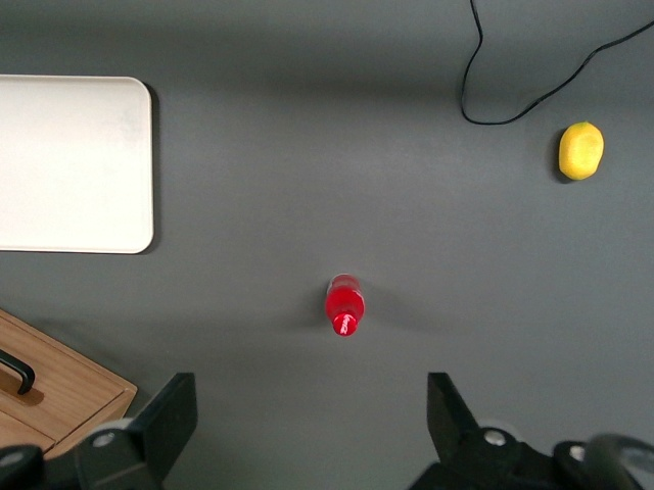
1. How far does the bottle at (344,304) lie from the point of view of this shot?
Approximately 47.5 centimetres.
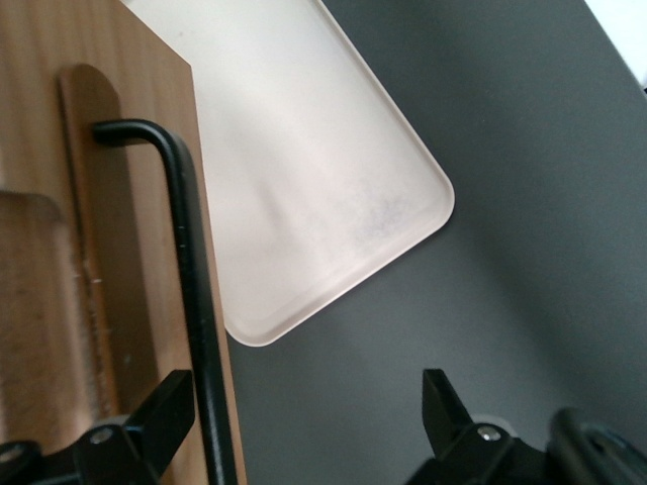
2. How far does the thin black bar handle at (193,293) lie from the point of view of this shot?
Approximately 13.6 centimetres.
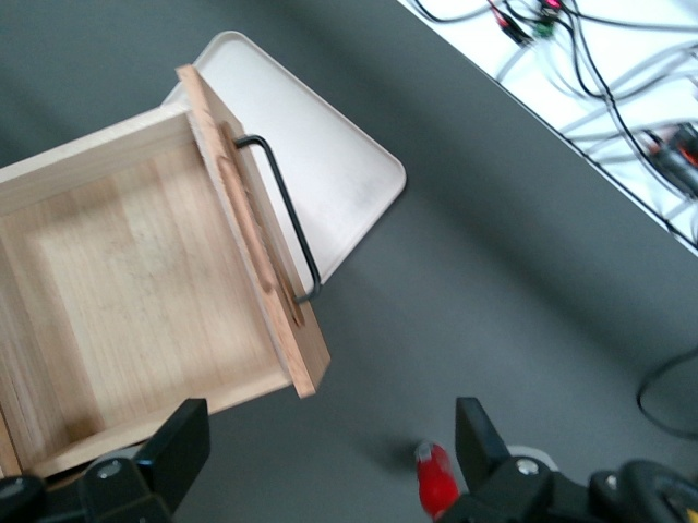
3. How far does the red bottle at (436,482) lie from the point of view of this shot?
Approximately 53.1 centimetres.
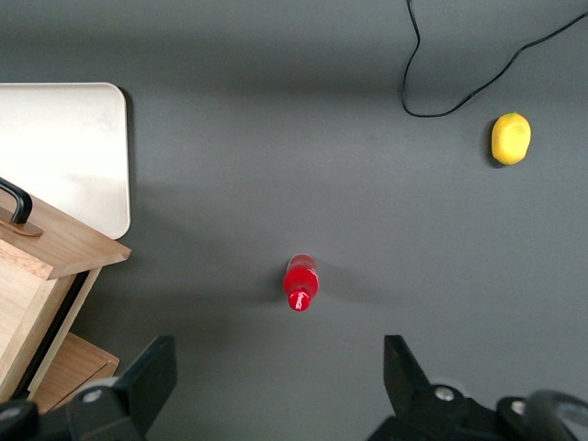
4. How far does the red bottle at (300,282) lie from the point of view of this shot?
Approximately 47.6 centimetres.
